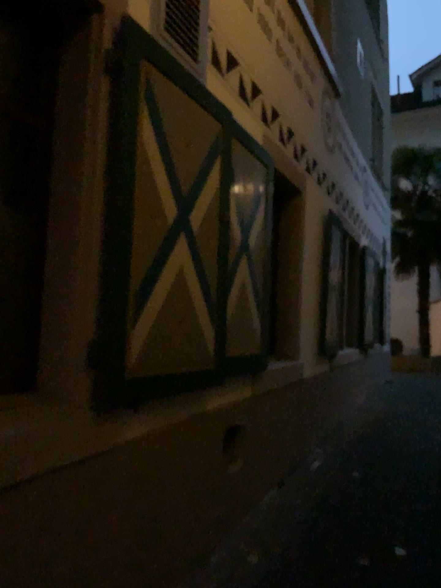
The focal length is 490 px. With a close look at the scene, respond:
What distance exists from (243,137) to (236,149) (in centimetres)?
18

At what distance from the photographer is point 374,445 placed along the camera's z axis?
4879 mm

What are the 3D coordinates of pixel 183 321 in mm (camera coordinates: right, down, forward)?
(-167, 158, 2301)

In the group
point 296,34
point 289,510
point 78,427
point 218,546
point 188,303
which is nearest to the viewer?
point 78,427

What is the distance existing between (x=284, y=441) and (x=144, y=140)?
2.83 meters

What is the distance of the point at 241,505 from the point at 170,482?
3.36 ft

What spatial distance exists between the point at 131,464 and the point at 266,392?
173 cm

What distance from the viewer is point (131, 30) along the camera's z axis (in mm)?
1996

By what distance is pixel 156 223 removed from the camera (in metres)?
2.12

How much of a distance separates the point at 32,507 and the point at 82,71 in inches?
61.3

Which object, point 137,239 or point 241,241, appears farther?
point 241,241

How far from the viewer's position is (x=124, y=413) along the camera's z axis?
6.61ft

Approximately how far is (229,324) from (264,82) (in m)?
1.87

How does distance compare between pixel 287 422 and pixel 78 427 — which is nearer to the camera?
pixel 78 427

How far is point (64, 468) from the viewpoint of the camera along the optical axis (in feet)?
5.52

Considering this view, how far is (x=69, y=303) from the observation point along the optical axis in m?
1.83

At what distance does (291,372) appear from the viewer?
424 cm

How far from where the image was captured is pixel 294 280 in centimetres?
434

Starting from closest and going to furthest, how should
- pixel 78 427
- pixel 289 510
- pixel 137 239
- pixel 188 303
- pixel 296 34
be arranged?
pixel 78 427, pixel 137 239, pixel 188 303, pixel 289 510, pixel 296 34

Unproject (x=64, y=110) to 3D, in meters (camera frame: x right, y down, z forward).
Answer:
(-0.60, -0.68, 1.90)

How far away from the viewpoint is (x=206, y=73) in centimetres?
272

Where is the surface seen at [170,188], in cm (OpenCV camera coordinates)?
(-22, -44, 219)

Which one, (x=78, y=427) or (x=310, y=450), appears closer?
(x=78, y=427)
